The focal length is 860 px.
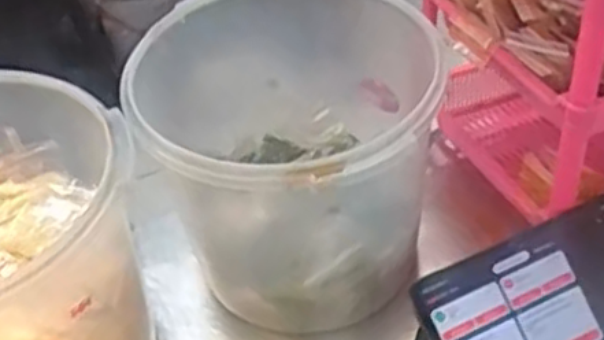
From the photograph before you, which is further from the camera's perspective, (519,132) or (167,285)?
(519,132)

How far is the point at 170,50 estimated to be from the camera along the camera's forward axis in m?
0.872

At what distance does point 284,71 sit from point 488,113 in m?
0.283

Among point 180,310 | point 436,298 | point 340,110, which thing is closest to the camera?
point 436,298

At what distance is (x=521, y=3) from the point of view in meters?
0.910

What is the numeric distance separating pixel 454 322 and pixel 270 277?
0.180 meters

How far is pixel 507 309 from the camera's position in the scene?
797 mm

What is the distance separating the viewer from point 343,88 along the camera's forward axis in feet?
3.260

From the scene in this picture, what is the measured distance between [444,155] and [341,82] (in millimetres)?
170

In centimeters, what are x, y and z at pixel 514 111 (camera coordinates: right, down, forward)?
(26.9, -7.3, 108.3)

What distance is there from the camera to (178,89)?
909 millimetres

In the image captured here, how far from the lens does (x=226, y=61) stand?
923mm

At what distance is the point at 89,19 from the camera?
8.160 ft

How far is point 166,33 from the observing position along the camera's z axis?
2.804ft

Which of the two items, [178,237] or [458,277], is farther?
[178,237]

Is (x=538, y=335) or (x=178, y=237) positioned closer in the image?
(x=538, y=335)

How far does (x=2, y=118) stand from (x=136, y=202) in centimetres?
17.4

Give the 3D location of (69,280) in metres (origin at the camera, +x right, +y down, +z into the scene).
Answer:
(-0.189, 0.090, 0.703)

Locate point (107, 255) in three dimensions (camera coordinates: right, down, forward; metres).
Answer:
(-0.164, 0.073, 0.728)

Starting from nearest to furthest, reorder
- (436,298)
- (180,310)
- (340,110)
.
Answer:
(436,298), (180,310), (340,110)

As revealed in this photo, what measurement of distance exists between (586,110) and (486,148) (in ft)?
0.925

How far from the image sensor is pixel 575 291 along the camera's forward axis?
0.807 meters

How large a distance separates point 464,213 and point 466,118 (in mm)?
119
